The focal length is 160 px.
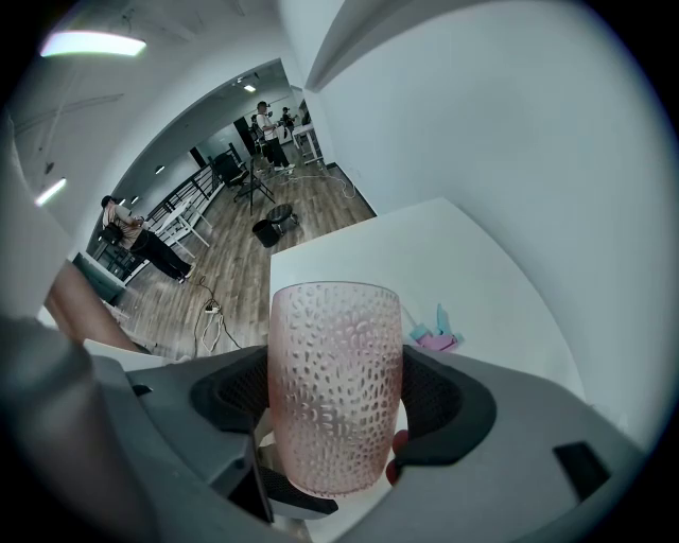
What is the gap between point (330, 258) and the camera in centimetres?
42.0

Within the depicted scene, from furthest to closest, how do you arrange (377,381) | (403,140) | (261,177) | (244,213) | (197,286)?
(261,177), (244,213), (197,286), (403,140), (377,381)

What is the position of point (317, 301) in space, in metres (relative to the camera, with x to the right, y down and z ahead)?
(-0.008, 0.013, 0.064)

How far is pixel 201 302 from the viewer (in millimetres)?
1586

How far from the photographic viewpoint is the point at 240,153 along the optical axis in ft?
12.648

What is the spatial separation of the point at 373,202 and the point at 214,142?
539.3 centimetres

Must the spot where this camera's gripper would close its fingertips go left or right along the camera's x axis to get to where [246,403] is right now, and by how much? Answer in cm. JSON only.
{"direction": "left", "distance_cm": 3.2}

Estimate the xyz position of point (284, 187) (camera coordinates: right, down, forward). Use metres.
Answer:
(-1.008, -1.601, 2.854)

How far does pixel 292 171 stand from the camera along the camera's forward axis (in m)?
3.319

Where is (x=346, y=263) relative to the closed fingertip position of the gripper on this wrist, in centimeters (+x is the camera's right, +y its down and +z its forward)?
(3.1, -6.8, 29.0)

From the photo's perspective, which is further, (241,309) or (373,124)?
(241,309)

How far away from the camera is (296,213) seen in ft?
7.023

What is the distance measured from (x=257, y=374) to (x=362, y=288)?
0.063 meters

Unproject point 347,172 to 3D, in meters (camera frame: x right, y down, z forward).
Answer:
(0.161, -1.464, 2.208)

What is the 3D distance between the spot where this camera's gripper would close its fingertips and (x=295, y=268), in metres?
0.341

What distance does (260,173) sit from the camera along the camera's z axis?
360.2 cm

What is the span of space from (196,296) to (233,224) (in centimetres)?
140.4

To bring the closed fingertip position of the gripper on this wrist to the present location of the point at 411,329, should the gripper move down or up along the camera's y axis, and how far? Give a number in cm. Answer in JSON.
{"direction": "down", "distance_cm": 5.8}

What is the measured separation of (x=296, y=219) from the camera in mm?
1997

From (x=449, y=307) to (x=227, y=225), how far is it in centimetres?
328.3

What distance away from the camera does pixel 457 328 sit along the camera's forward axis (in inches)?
9.71

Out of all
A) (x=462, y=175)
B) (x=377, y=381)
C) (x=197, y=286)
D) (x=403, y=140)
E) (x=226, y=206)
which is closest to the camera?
(x=377, y=381)

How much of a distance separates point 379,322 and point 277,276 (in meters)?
0.404

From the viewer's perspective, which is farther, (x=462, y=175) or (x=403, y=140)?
(x=403, y=140)

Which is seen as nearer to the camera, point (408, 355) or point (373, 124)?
point (408, 355)

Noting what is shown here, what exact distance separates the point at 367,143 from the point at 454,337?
1.372m

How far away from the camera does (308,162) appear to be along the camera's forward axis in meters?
3.355
